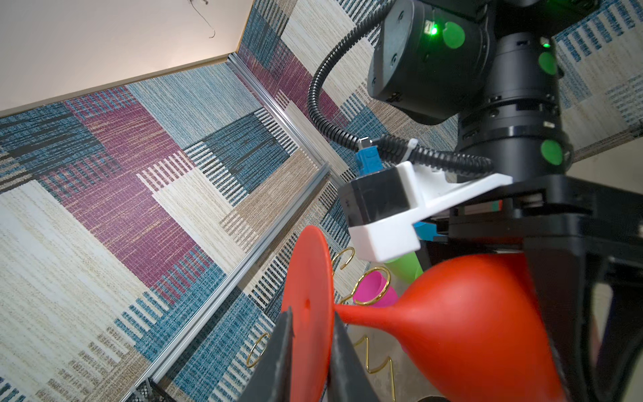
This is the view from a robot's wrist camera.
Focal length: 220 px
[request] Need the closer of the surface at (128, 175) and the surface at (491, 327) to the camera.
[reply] The surface at (491, 327).
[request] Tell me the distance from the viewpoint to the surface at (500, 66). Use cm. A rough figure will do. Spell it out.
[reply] Fifteen centimetres.
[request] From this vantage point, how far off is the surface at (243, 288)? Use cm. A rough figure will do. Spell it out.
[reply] Sixty-two centimetres.
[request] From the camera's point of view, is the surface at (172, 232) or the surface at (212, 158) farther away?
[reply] The surface at (212, 158).
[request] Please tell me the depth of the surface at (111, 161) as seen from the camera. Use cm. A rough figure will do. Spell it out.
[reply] Fifty-four centimetres.
